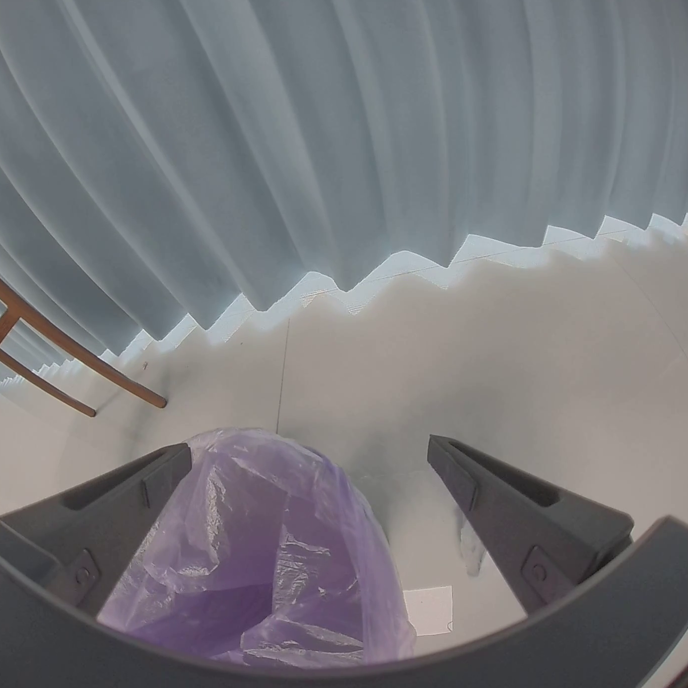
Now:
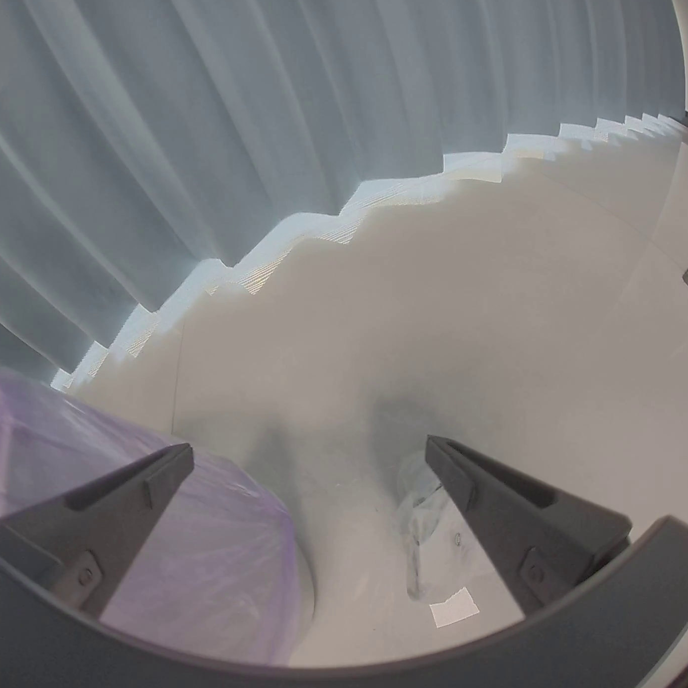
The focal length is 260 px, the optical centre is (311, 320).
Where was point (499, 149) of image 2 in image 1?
[593, 235]
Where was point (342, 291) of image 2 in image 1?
[446, 345]
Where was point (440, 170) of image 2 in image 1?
[539, 244]
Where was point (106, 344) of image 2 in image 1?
[204, 326]
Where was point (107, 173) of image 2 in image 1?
[246, 179]
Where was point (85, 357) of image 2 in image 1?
[175, 328]
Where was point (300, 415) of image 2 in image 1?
[401, 439]
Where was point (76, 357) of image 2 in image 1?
[167, 327]
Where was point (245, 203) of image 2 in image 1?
[369, 236]
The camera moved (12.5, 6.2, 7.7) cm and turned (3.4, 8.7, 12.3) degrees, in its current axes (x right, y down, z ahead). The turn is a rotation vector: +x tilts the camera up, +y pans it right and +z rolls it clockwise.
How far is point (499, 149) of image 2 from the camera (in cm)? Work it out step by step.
Match in image 1: (593, 235)
Lens distortion: too large to triangulate
Depth: about 43.8 cm
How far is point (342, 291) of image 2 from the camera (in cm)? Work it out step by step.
Match in image 1: (446, 345)
Lens distortion: too large to triangulate
Depth: about 35.1 cm
